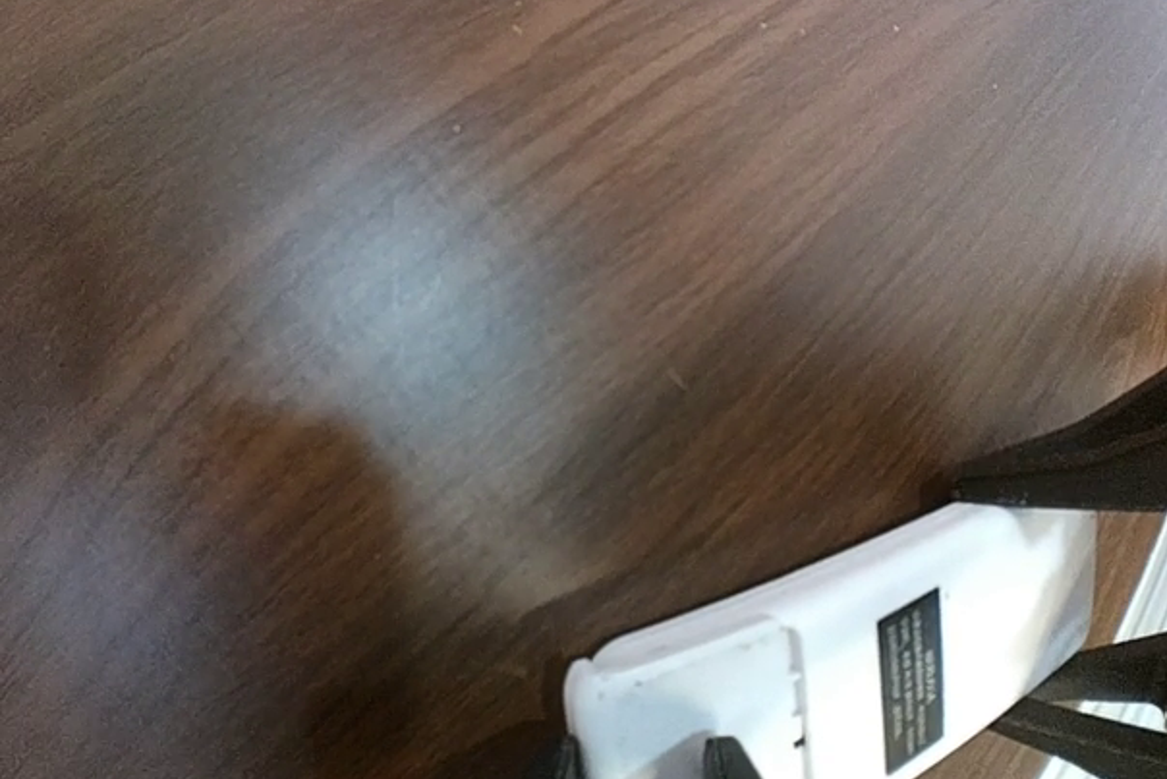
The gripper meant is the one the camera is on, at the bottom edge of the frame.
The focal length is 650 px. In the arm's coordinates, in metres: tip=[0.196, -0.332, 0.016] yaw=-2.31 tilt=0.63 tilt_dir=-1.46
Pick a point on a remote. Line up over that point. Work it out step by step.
Remote: pixel (870, 658)
Where the gripper would land: (641, 764)
Error right in the picture ≈ 0.041 m
Error up in the picture ≈ 0.013 m
Picture right, in the arm's axes = (cos(yaw), sin(yaw)) = (cos(-2.31), sin(-2.31)) = (-0.674, -0.739)
Picture up, in the arm's axes = (-sin(yaw), cos(yaw)) = (0.739, -0.674)
Move = error right × picture right + error up × picture up = 0.041 × (-0.674, -0.739) + 0.013 × (0.739, -0.674) = (-0.018, -0.039) m
Target = tip + move = (0.196, -0.332) + (-0.018, -0.039) = (0.178, -0.371) m
Distance to move = √((-0.018)² + (-0.039)²) = 0.043 m
Lined up before moving (within 0.02 m)? 0.043 ≥ 0.02, so no
